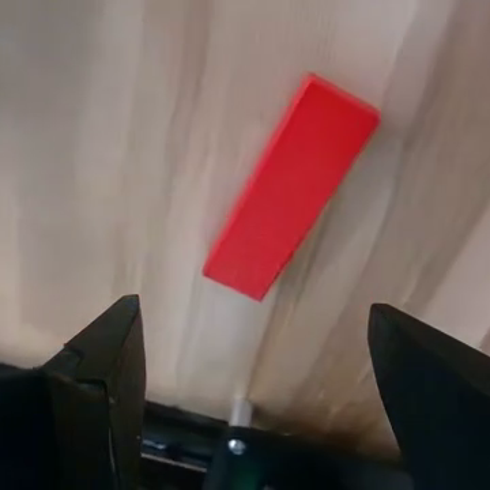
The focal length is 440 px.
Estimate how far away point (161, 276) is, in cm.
20.0
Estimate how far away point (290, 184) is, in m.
0.158
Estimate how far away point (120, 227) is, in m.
0.189
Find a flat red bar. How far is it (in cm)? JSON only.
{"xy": [291, 187], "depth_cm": 15.8}
